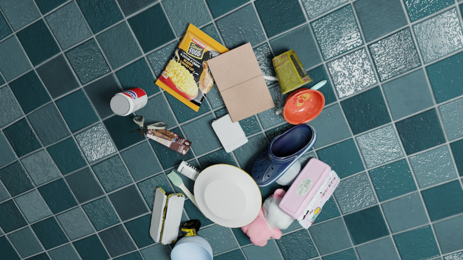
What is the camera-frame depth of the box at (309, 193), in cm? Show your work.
Edges: (328, 164), (291, 217)
Physical size parallel to the image plane ≈ 20.5 cm
Apparent size = √((328 - 291)² + (217 - 164)²) = 65 px
Focal length ≈ 330 px
Distance = focal length · physical size / apparent size = 330 · 20.5 / 65 = 104.1 cm
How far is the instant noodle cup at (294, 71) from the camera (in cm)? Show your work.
Edges: (281, 53), (297, 88)
Physical size parallel to the image plane ≈ 11.1 cm
Apparent size = √((297 - 281)² + (88 - 53)²) = 38 px
Distance = focal length · physical size / apparent size = 330 · 11.1 / 38 = 96.4 cm
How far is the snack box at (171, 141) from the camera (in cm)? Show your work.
Edges: (147, 129), (188, 149)
Physical size parallel to the image plane ≈ 15.1 cm
Apparent size = √((188 - 147)² + (149 - 129)²) = 46 px
Distance = focal length · physical size / apparent size = 330 · 15.1 / 46 = 108.3 cm
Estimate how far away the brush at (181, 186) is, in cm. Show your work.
Edges: (167, 175), (200, 209)
Physical size parallel to the image plane ≈ 16.5 cm
Apparent size = √((200 - 167)² + (209 - 175)²) = 47 px
Distance = focal length · physical size / apparent size = 330 · 16.5 / 47 = 115.9 cm
